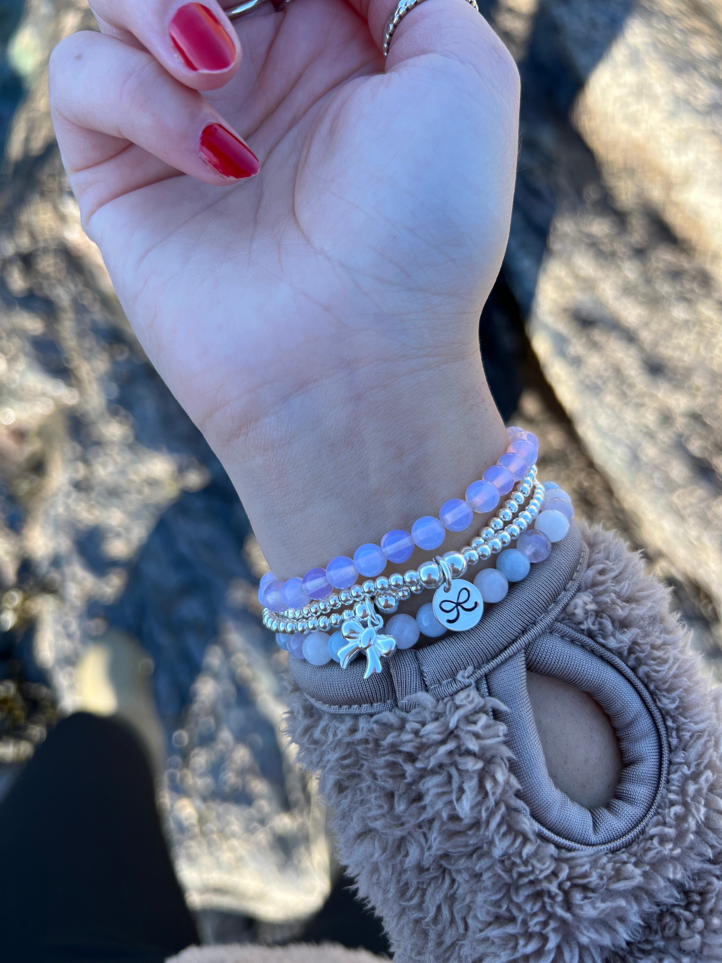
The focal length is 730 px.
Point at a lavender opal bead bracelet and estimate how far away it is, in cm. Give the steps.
Position in the image: (404, 539)
Edge pixels: (269, 611), (537, 453)
Span in pixels = √((537 - 269)² + (611 - 453)²) = 311 px
Actual span ≈ 6.4 cm
Depth = focal length × actual span / span in pixels = 730 × 6.4 / 311 = 15.0 cm
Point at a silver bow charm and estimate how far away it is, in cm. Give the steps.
Position in the image: (366, 643)
Edge pixels: (364, 618), (368, 677)
Span in pixels = √((368 - 364)² + (677 - 618)²) = 59 px
Actual span ≈ 1.1 cm
Depth = focal length × actual span / span in pixels = 730 × 1.1 / 59 = 13.6 cm
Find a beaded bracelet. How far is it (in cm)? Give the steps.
Position in the image: (447, 597)
Edge pixels: (314, 664), (571, 519)
Span in pixels = √((571 - 314)² + (664 - 519)²) = 295 px
Actual span ≈ 5.9 cm
Depth = focal length × actual span / span in pixels = 730 × 5.9 / 295 = 14.6 cm
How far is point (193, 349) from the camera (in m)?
0.157
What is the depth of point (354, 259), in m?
0.151
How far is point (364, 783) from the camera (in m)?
0.141
